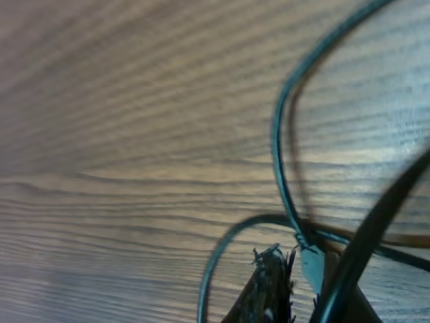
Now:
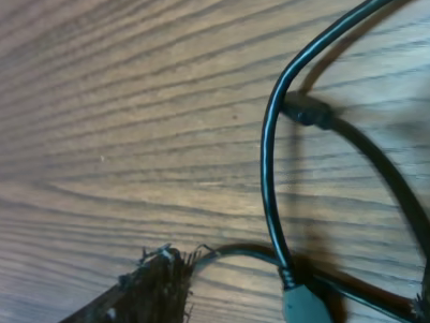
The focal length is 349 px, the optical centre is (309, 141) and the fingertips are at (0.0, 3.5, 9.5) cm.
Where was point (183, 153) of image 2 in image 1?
[183, 139]
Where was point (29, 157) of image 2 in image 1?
[62, 152]
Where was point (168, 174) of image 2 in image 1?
[172, 156]
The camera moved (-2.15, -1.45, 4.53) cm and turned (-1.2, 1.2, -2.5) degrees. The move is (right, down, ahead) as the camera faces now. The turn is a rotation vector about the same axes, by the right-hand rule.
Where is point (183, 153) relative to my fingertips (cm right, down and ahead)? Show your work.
In image 1: (183, 139)
Lens distortion: small
Without the rotation = (183, 139) rotated by (1.2, -1.2, 2.5) degrees = (175, 126)
Disparity in y = 126 - 153 = -27 px
Pixels from centre = 126 - 141 = -15 px
Depth = (focal length * move down - pixels from centre * move ahead) / disparity = (349 * (-1.45) - (-15) * 4.53) / (-27) = (-506.05 - (-67.95)) / (-27) = -438.1 / (-27) = 16.2 cm
Right of the camera = (x - centre x) * depth / focal length = (183 - 309) * 16.2 / 349 = -5.8 cm
Down from the camera = (y - centre y) * depth / focal length = (153 - 141) * 16.2 / 349 = 0.6 cm
From the fingertips = (right, down, depth) - fingertips = (-5.8, 0.6, 16.2) - (0.0, 3.5, 9.5) = (-5.8, -2.9, 6.7) cm
If I closed now, would that point be between the fingertips? no
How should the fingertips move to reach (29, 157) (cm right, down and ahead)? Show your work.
In image 1: (62, 152)
Lens distortion: small
Without the rotation = (62, 152) rotated by (1.2, -1.2, 2.5) degrees = (51, 134)
Disparity in y = 134 - 157 = -23 px
Pixels from centre = 134 - 141 = -7 px
Depth = (focal length * move down - pixels from centre * move ahead) / disparity = (349 * (-1.45) - (-7) * 4.53) / (-23) = (-506.05 - (-31.71)) / (-23) = -474.34 / (-23) = 20.6 cm
Right of the camera ≈ -16.8 cm
Down from the camera ≈ 1.0 cm
From the fingertips = (right, down, depth) - fingertips = (-16.8, 1.0, 20.6) - (0.0, 3.5, 9.5) = (-16.8, -2.5, 11.1) cm
If I closed now, would that point be between the fingertips? no
